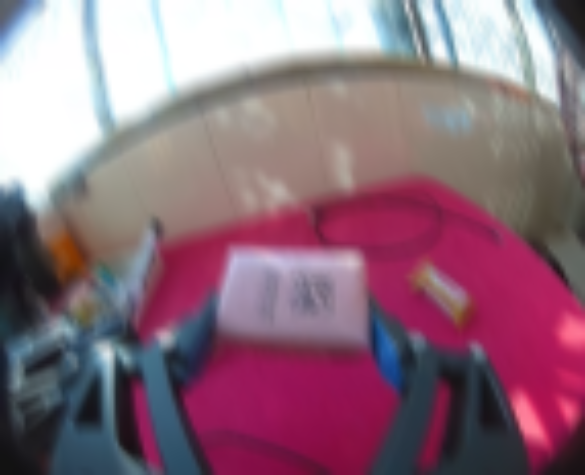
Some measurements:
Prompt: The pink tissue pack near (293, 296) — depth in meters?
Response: 0.098 m

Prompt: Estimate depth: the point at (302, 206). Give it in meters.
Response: 0.463 m

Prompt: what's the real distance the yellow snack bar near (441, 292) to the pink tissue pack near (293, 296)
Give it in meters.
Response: 0.186 m

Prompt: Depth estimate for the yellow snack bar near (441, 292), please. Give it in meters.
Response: 0.193 m

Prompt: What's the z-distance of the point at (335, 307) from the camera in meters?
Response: 0.093 m

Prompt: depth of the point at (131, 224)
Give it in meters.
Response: 0.434 m

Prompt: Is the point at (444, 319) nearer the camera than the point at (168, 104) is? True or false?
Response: true

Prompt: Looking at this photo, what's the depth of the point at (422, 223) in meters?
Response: 0.324 m

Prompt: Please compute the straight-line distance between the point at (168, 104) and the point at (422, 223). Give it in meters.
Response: 0.528 m

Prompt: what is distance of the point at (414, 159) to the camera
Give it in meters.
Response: 0.446 m

